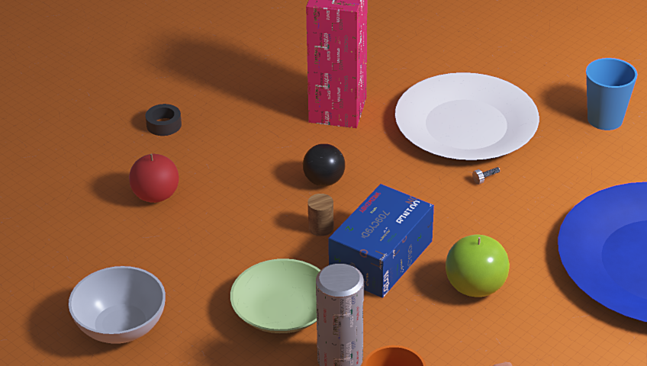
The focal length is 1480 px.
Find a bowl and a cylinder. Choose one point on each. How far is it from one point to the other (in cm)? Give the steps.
Bowl: pixel (117, 303), depth ~ 179.8 cm
Cylinder: pixel (320, 214), depth ~ 187.2 cm
Offset across the image ~ 26.8 cm
Depth offset = 187.2 - 179.8 = 7.4 cm
Straight-line distance = sqrt(offset across the image**2 + depth offset**2) = sqrt(26.8**2 + 7.4**2) = 27.8 cm
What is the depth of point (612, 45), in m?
2.214
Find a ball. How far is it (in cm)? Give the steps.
Pixel: (323, 165)
Opposite edges: (303, 165), (345, 165)
Apparent size = 345 - 303 = 42 px
Real size ~ 5.5 cm
Depth = focal length * real size / apparent size = 1480 * 5.5 / 42 = 193.8 cm
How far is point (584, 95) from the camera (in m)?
2.119
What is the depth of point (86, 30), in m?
2.262
